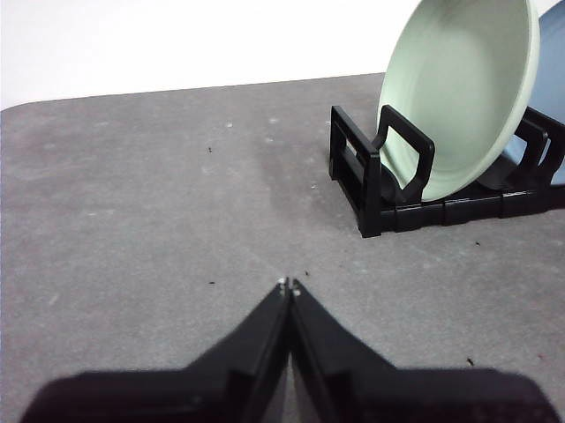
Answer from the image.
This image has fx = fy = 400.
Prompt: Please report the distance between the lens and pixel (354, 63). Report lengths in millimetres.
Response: 761 mm

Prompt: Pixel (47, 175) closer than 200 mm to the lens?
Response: no

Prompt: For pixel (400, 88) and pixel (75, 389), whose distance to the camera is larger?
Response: pixel (400, 88)

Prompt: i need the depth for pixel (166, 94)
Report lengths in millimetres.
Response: 694 mm

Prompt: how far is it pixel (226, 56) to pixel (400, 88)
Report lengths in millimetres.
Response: 393 mm

